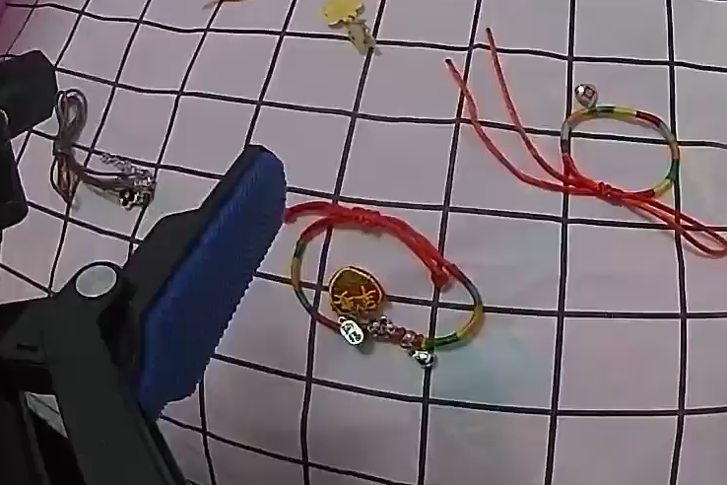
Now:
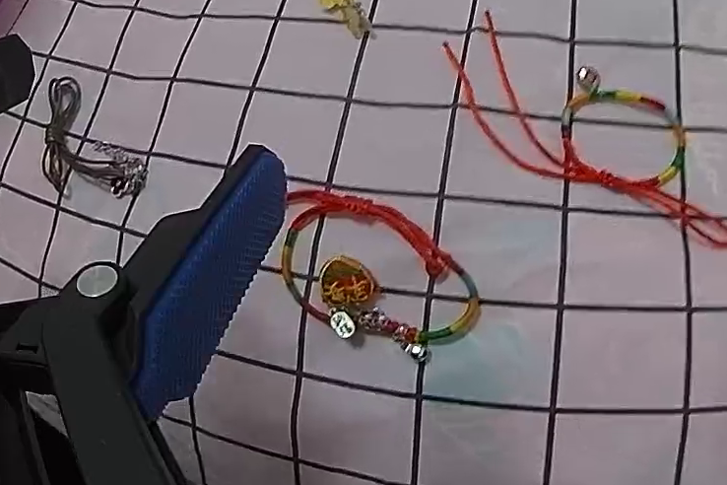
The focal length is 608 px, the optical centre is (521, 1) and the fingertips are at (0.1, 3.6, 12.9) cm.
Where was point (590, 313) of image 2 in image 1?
[590, 320]
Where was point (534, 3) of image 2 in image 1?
[534, 20]
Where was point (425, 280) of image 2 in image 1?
[430, 289]
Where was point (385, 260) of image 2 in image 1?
[392, 270]
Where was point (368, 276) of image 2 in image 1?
[376, 286]
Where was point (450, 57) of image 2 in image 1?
[453, 73]
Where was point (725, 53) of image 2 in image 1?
[718, 70]
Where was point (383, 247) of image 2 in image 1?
[390, 258]
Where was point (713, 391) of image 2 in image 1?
[707, 394]
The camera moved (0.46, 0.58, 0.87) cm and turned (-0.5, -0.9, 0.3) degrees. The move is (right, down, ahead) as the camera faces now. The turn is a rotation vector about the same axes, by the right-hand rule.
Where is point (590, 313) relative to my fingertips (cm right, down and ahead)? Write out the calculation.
Match in image 1: (590, 320)
Lens distortion: noticeable, but triangulation still works here
Without the rotation = (590, 320) rotated by (0.5, 0.9, -0.3) degrees = (601, 313)
Parallax in x = 601 − 590 = 11 px
Pixels from centre = 601 − 521 = 80 px
Depth = (focal length × move right − pixels from centre × move ahead) ÷ parallax = (608 × 0.46 − 80 × 0.87) ÷ 11 = (279.68 − 69.6) ÷ 11 = 210.08 ÷ 11 = 19.1 cm
Right of the camera ≈ 2.4 cm
Down from the camera ≈ 10.9 cm
From the fingertips = (right, down, depth) − fingertips = (2.4, 10.9, 19.1) − (0.1, 3.6, 12.9) = (2.3, 7.3, 6.2) cm
Between the fingers? no
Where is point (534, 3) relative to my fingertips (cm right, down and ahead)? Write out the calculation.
Match in image 1: (534, 20)
Lens distortion: small
Without the rotation = (534, 20) rotated by (0.5, 0.9, -0.3) degrees = (544, 15)
Parallax in y = 15 − 3 = 12 px
Pixels from centre = 15 − 1 = 14 px
Depth = (focal length × move down − pixels from centre × move ahead) ÷ parallax = (608 × 0.58 − 14 × 0.87) ÷ 12 = (352.64 − 12.18) ÷ 12 = 340.46 ÷ 12 = 28.4 cm
Right of the camera = (x − centre x) × depth ÷ focal length = (534 − 521) × 28.4 ÷ 608 = 0.6 cm
Down from the camera = (y − centre y) × depth ÷ focal length = (3 − 1) × 28.4 ÷ 608 = 0.1 cm
From the fingertips = (right, down, depth) − fingertips = (0.6, 0.1, 28.4) − (0.1, 3.6, 12.9) = (0.5, -3.5, 15.5) cm
Between the fingers? no
